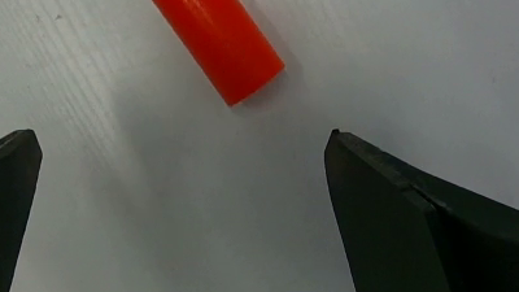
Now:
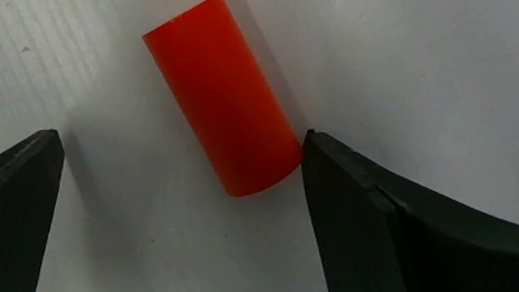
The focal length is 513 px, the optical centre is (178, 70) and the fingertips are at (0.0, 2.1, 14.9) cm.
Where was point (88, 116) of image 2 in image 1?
[113, 65]
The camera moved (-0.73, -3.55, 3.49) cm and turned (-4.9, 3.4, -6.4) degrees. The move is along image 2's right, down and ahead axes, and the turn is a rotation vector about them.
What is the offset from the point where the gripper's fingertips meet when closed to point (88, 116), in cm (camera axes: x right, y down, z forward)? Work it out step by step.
Same point in image 1: (113, 65)
Lens distortion: small
Corrected for the turn = (113, 65) rotated by (4.9, -3.4, 6.4) degrees = (85, 12)
Disparity in y = 12 - 116 = -104 px
Pixels from centre = 12 - 70 = -58 px
Depth = (focal length × move down - pixels from centre × move ahead) / disparity = (513 × (-3.55) - (-58) × 3.49) / (-104) = (-1821.15 - (-202.42)) / (-104) = -1618.73 / (-104) = 15.6 cm
Right of the camera = (x - centre x) × depth / focal length = (88 - 178) × 15.6 / 513 = -2.7 cm
Down from the camera = (y - centre y) × depth / focal length = (116 - 70) × 15.6 / 513 = 1.4 cm
From the fingertips = (right, down, depth) - fingertips = (-2.7, 1.4, 15.6) - (0.0, 2.1, 14.9) = (-2.7, -0.7, 0.7) cm
If I closed now, would that point be between the fingertips? maybe
